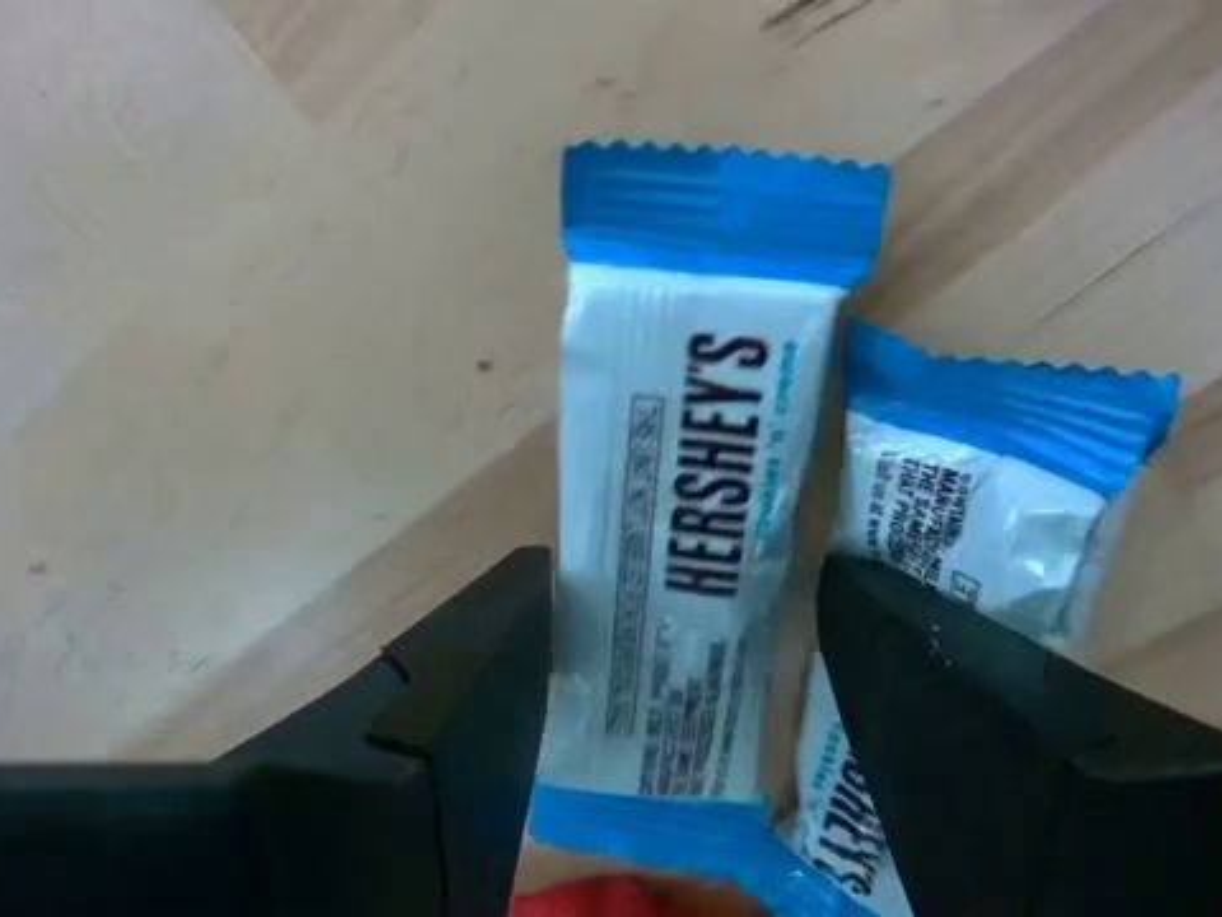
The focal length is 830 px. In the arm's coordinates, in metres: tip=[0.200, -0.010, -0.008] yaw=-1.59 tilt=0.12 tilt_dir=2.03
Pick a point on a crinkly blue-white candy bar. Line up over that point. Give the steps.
Crinkly blue-white candy bar: at (688, 497)
Where the gripper would land: (712, 593)
Offset right in the image ≈ -0.003 m
Offset up in the image ≈ 0.018 m
Image right, in the arm's axes = (cos(yaw), sin(yaw)) = (cos(-1.59), sin(-1.59)) = (-0.019, -1.000)
Image up, in the arm's axes = (-sin(yaw), cos(yaw)) = (1.000, -0.019)
Move = offset right × image right + offset up × image up = -0.003 × (-0.019, -1.000) + 0.018 × (1.000, -0.019) = (0.018, 0.003) m
Goal = tip + move = (0.200, -0.010) + (0.018, 0.003) = (0.218, -0.007) m
Length of the move = √(0.018² + 0.003²) = 0.018 m
Already lined up (within 0.02 m)? 0.018 < 0.02, so yes
